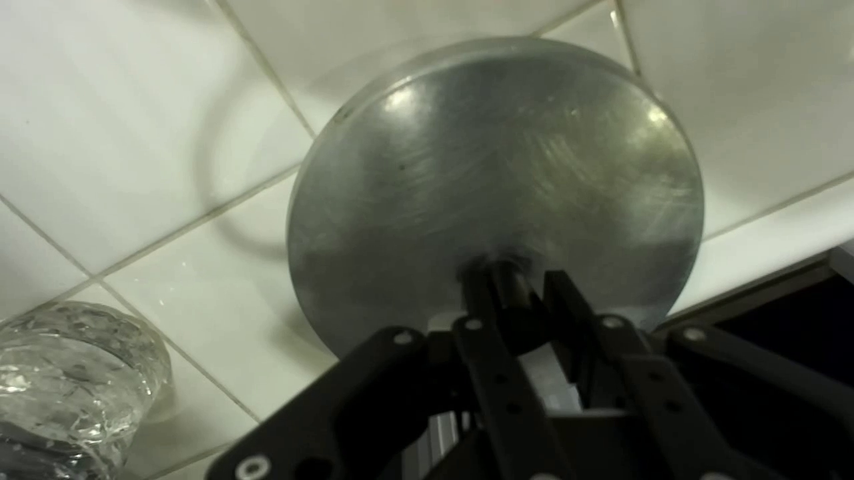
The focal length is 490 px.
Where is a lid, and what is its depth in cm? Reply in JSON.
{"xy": [493, 173], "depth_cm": 15.6}
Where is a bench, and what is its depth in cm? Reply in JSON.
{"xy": [167, 74], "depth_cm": 16.1}
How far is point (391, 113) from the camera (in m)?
0.146
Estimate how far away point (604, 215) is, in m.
0.165
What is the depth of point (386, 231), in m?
0.166
